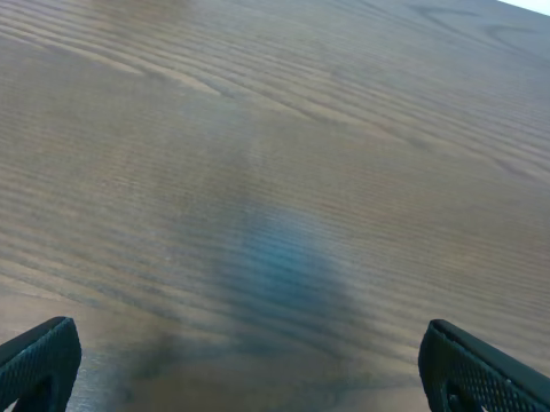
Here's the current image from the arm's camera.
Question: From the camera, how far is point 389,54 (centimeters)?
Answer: About 38.9 centimeters.

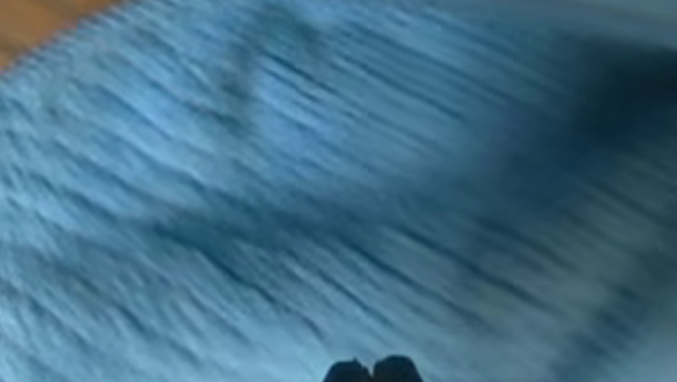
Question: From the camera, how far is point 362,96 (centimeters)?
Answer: About 14.2 centimeters.

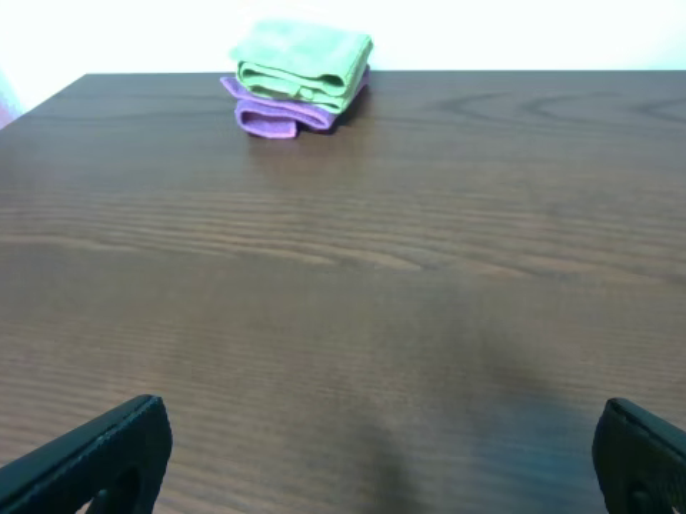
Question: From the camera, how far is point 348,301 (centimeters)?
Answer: About 30.9 centimeters.

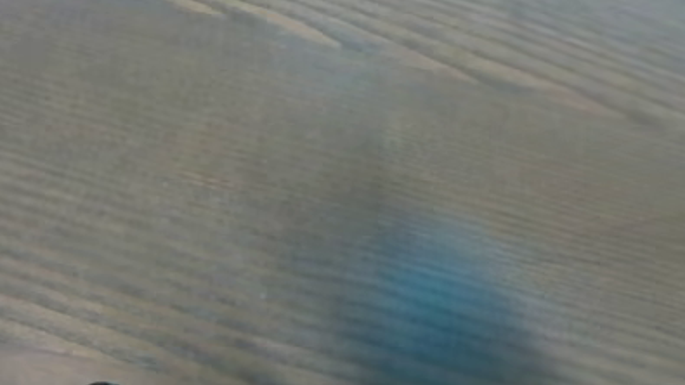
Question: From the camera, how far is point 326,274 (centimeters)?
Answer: About 22.0 centimeters.

